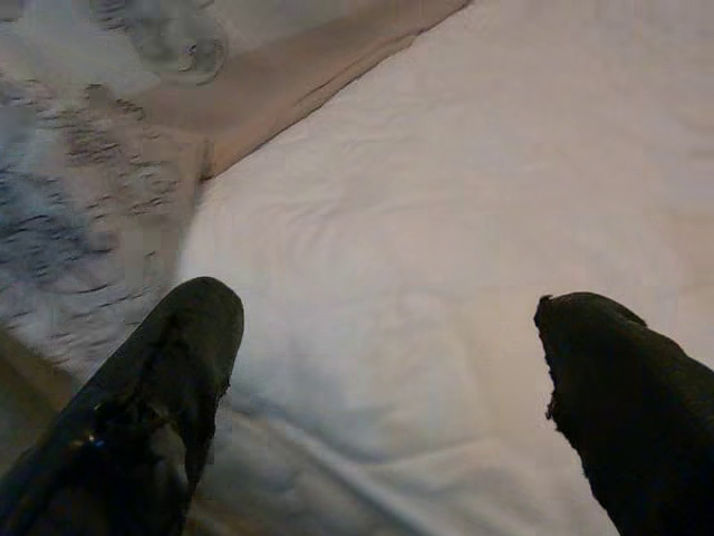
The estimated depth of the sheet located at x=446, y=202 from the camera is 395 mm.
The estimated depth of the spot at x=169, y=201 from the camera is 337 mm.
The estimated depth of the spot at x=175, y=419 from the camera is 67 mm.
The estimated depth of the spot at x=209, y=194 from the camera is 401 mm.
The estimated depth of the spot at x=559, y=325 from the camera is 95 mm.
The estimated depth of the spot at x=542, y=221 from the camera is 374 mm.
